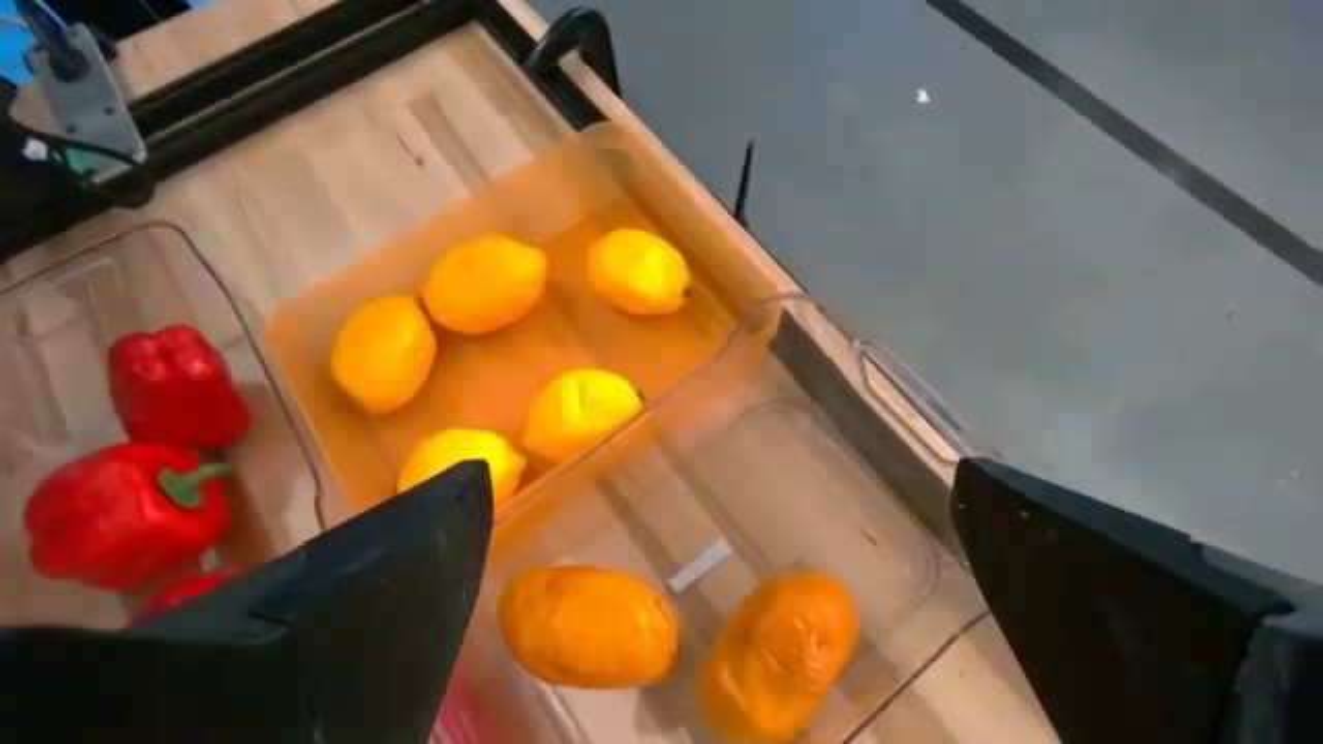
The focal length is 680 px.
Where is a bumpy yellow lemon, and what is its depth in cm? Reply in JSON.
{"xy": [635, 261], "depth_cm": 41.6}
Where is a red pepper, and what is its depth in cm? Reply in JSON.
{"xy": [127, 517], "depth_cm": 34.2}
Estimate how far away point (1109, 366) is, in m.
1.320
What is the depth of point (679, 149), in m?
1.628
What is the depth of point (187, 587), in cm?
33.1
